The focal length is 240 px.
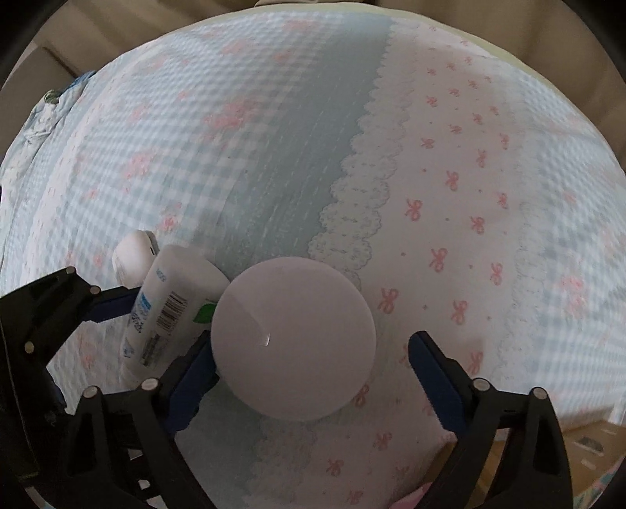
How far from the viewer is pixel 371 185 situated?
14.3 cm

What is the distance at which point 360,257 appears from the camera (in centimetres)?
13.6

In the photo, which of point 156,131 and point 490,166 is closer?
point 490,166

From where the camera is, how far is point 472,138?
5.53 inches

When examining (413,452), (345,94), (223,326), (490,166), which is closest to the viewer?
(223,326)

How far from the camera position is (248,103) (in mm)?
168

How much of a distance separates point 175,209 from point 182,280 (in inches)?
3.17

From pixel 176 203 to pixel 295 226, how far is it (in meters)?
0.097

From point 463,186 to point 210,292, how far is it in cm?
17.3

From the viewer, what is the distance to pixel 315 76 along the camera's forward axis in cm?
16.6

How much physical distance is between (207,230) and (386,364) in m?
0.141

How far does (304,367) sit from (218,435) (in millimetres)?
108

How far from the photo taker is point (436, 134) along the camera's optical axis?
0.473 feet

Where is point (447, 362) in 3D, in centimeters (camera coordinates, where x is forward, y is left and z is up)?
(7.7, -5.2, -3.7)

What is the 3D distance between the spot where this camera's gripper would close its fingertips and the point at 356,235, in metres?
0.061

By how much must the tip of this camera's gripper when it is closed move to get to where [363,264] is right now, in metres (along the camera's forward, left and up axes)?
(0.006, -0.028, 0.039)

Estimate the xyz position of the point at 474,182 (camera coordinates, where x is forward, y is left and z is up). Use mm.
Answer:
(135, -115, 61)

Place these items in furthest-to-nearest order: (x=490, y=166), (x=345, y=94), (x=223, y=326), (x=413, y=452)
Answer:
(x=345, y=94) → (x=490, y=166) → (x=413, y=452) → (x=223, y=326)

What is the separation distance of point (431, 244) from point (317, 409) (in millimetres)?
110

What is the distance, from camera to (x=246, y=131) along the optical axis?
16.2 centimetres

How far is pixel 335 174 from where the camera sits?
147mm

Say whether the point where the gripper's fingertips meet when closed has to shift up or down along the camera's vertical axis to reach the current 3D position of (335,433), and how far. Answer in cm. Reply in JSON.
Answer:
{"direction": "down", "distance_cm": 6.5}

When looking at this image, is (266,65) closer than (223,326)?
No

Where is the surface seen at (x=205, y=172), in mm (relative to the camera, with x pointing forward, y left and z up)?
(159, 82, 72)

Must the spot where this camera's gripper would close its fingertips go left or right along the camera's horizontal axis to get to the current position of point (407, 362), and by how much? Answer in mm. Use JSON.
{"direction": "right", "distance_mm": 54}

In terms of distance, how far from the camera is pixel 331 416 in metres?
0.123

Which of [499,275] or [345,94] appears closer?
[499,275]
